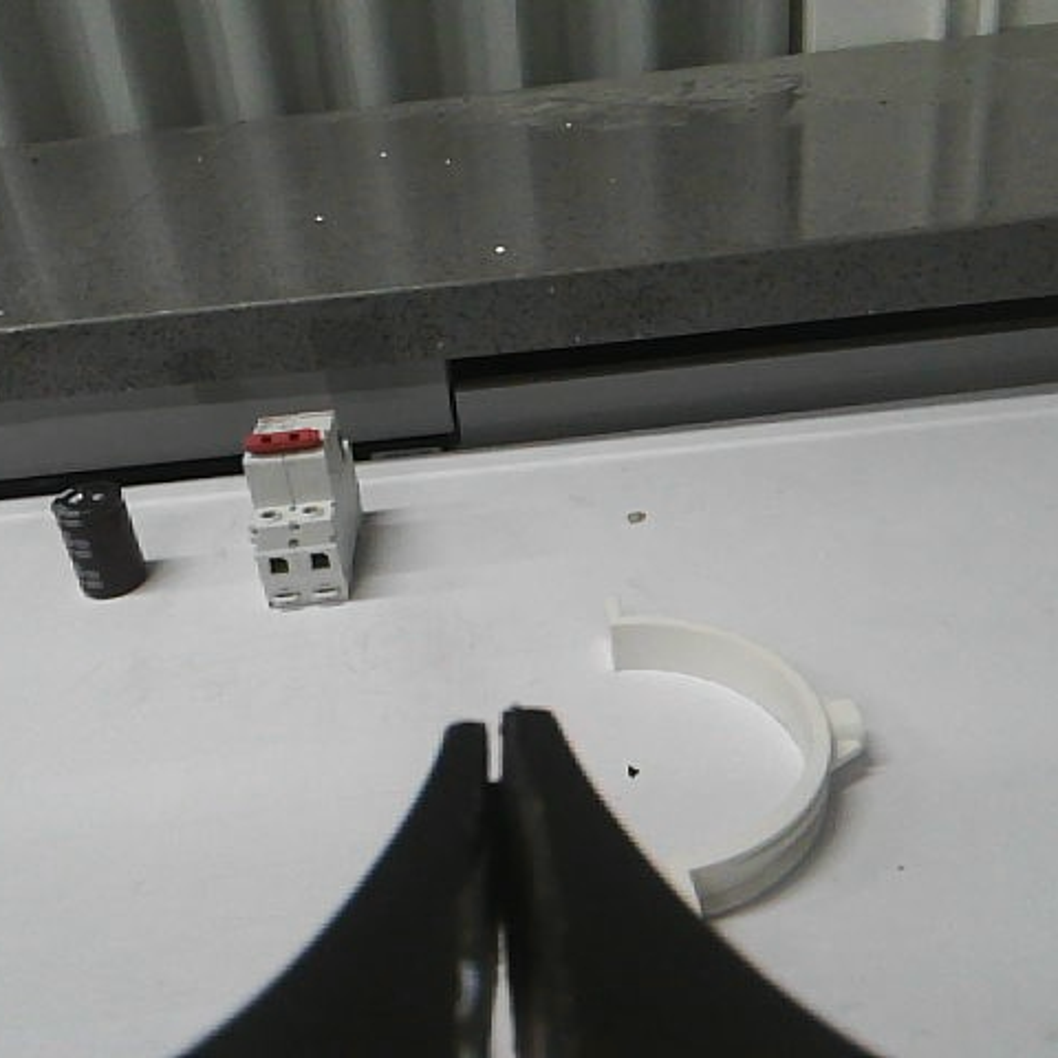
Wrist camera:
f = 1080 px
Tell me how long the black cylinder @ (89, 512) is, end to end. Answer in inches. approx. 2.1 inches
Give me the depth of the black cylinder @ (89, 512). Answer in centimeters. approx. 47.6 centimeters
